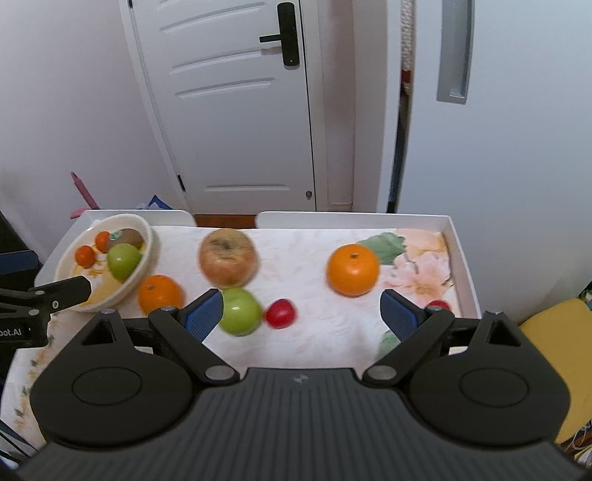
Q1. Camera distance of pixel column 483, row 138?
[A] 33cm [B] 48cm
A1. A

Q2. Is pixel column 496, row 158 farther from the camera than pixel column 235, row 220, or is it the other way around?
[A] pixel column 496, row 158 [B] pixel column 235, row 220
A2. B

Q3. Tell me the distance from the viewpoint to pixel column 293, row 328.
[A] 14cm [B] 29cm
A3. B

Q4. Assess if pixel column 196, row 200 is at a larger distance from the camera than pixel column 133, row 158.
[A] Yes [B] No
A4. A

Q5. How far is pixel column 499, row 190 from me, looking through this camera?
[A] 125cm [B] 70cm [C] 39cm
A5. C

